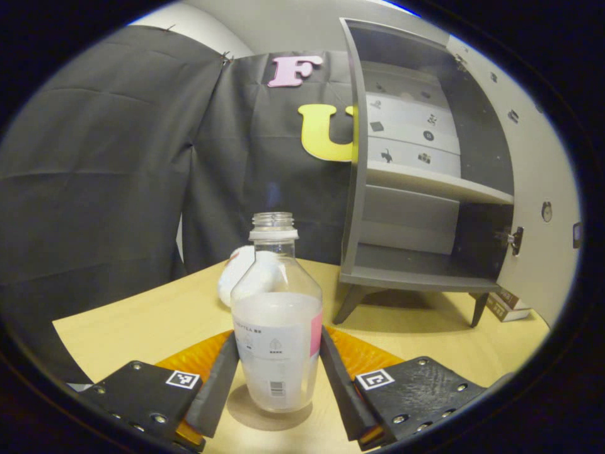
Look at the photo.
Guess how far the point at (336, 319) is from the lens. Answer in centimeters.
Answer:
39.6
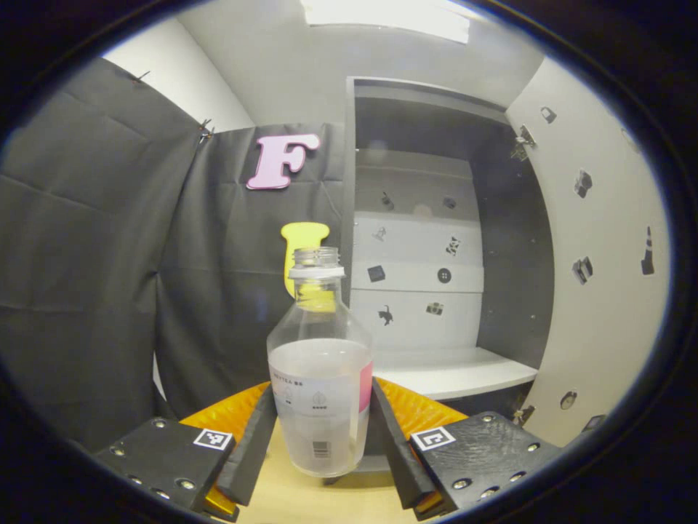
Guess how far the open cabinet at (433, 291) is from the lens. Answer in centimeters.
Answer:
60.0
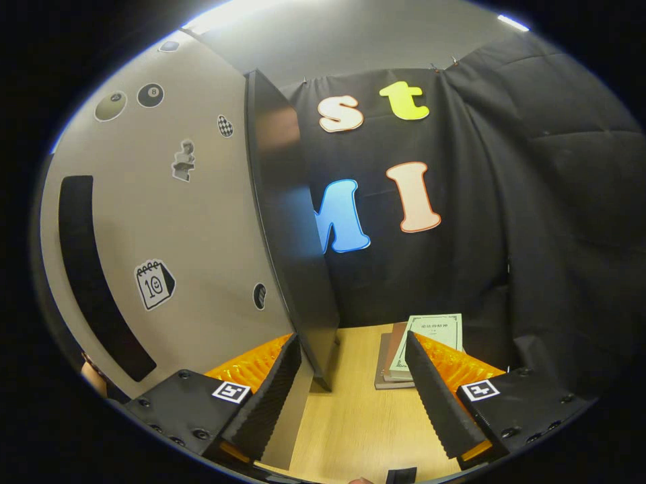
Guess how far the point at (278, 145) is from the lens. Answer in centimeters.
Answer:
44.9
